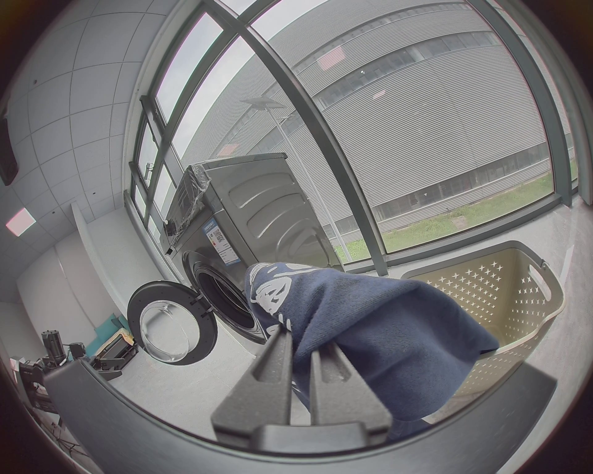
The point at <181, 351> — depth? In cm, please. about 52.4 centimeters
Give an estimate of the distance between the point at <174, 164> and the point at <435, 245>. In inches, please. about 96.1 inches
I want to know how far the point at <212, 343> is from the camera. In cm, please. about 63.5 centimeters
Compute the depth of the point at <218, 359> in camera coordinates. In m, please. about 0.882 meters
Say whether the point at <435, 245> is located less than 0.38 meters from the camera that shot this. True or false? false
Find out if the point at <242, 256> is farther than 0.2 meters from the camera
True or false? true
